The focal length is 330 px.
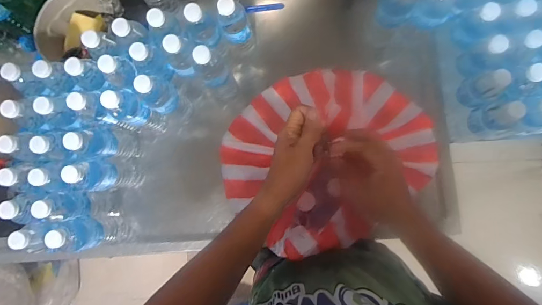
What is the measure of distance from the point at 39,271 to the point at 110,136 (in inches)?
40.71

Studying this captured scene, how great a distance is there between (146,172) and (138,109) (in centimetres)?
18.7

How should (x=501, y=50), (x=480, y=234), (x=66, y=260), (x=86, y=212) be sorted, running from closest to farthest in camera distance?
(x=501, y=50), (x=86, y=212), (x=66, y=260), (x=480, y=234)

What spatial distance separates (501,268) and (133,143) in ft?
5.750

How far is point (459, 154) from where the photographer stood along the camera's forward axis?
166.5 cm

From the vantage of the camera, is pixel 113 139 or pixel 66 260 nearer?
pixel 113 139

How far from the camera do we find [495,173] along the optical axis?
1573 mm

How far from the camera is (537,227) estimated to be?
4.833 ft

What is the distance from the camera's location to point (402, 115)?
1.744 ft

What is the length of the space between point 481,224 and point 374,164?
1547mm

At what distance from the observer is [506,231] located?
1.567 m

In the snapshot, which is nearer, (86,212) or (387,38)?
(86,212)

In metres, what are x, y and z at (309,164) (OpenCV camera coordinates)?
(0.051, 0.015, 0.441)

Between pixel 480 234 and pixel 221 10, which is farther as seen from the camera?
pixel 480 234

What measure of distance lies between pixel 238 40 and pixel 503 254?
1664mm

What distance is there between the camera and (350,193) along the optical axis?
499 millimetres

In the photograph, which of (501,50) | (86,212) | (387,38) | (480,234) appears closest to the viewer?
(501,50)

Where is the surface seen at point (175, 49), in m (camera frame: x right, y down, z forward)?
(-0.172, -0.186, 0.597)

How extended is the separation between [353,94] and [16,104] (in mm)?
602

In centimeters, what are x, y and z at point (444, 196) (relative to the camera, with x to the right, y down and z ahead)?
(37.1, 9.5, 70.9)

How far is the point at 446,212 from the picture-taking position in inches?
27.71

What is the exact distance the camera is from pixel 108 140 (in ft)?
2.141

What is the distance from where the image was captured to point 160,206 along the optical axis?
767mm
